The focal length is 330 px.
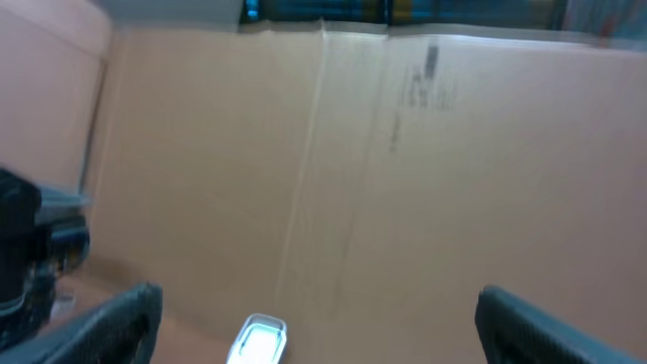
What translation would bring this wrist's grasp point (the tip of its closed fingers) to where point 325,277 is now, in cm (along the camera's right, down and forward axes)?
(1.0, 17.7, 62.4)

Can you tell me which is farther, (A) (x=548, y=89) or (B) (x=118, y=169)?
(B) (x=118, y=169)

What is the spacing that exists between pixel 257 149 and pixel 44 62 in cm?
60.8

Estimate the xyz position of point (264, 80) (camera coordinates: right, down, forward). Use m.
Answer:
(-0.136, -0.243, 0.793)

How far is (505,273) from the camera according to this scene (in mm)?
603

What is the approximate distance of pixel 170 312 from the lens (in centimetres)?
84.3

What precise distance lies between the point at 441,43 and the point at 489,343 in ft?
2.25

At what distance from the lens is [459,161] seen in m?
0.64

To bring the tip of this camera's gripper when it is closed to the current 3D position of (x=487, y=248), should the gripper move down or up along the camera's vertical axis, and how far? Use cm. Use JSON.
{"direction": "down", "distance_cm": 9.3}

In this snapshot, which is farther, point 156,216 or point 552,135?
point 156,216

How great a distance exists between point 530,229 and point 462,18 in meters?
0.60

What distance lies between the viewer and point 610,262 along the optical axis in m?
0.55

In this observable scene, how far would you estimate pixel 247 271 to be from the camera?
30.84 inches

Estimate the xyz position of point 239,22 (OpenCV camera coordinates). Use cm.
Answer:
(-23.7, -46.1, 95.2)

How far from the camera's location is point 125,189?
0.93 meters

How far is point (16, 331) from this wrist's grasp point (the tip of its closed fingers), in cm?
50.9

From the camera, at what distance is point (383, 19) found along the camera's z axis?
89.7 centimetres

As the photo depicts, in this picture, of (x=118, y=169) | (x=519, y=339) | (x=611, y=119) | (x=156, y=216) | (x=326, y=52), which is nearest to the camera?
(x=519, y=339)

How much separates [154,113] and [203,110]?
0.560ft

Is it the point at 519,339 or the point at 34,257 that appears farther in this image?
the point at 34,257

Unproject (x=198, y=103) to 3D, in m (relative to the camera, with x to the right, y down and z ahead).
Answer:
(-0.319, -0.202, 0.857)

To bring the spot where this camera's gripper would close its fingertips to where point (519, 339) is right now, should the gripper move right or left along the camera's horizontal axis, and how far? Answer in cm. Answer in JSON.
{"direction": "right", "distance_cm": 4.6}

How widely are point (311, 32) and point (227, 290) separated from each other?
0.65 metres

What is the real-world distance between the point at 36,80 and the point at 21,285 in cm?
67.9

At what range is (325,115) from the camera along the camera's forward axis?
73.7cm

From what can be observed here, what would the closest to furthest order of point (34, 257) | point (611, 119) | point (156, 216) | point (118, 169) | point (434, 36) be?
point (34, 257) < point (611, 119) < point (434, 36) < point (156, 216) < point (118, 169)

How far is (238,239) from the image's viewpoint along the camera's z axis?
2.613 ft
